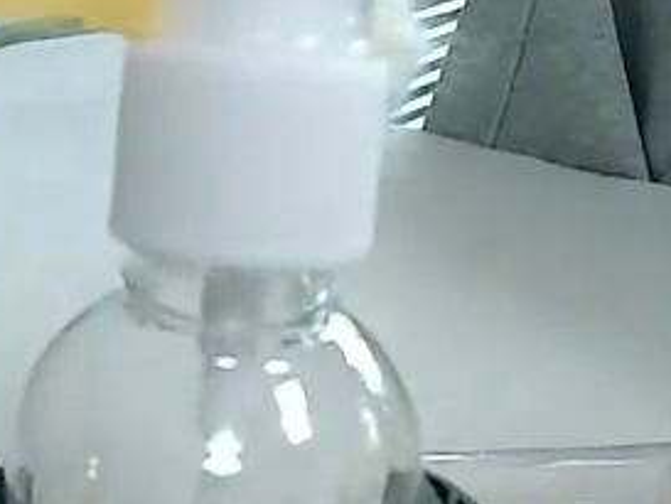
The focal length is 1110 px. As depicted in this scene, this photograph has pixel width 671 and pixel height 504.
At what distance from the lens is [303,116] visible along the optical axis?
96mm

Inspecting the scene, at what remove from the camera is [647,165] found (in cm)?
53.1

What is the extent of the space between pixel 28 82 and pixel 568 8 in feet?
1.148

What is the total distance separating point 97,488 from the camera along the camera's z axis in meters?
0.108

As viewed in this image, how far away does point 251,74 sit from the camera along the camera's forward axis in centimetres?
9.4

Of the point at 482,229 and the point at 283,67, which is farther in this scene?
the point at 482,229

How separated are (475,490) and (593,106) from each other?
0.246 m

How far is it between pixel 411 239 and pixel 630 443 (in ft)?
0.518

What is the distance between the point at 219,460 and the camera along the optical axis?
0.346 feet

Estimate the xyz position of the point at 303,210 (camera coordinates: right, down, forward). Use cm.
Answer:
(-0.3, -0.4, 9.8)

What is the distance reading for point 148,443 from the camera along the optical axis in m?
0.106

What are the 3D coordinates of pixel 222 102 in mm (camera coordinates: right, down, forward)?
(-10, -13, 94)

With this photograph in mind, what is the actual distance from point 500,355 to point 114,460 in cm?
31.5

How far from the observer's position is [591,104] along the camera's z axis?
53.4 cm

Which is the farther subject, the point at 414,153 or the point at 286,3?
the point at 414,153

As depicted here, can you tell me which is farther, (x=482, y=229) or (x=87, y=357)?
(x=482, y=229)

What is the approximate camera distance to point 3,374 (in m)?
0.400

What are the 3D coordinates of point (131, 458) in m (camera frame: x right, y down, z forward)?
(-0.020, 0.020, 0.107)

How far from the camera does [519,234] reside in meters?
0.493

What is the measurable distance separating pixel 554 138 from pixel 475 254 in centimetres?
10.6

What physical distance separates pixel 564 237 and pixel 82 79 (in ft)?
1.162
